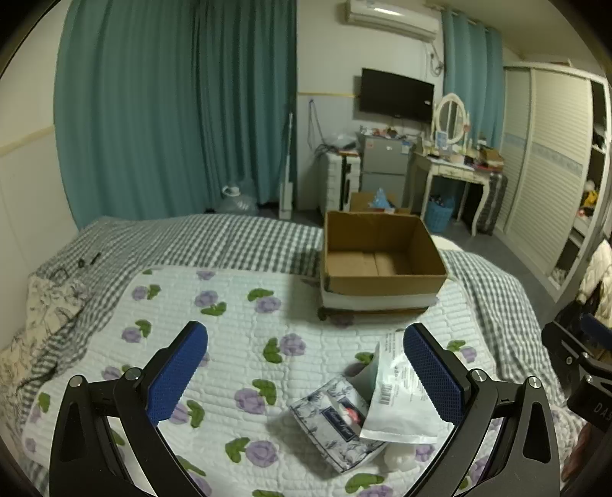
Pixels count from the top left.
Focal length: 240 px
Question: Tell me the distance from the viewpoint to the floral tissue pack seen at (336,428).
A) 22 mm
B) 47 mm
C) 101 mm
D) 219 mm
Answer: D

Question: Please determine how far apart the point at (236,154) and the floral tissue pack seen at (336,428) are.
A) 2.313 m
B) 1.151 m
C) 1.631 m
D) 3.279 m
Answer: A

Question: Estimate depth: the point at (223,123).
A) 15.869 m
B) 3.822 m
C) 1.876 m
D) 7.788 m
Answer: C

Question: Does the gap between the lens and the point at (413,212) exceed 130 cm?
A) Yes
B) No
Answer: A

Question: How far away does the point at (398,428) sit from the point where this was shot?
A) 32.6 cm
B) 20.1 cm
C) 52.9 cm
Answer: B

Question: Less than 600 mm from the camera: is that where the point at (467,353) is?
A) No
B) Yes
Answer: B

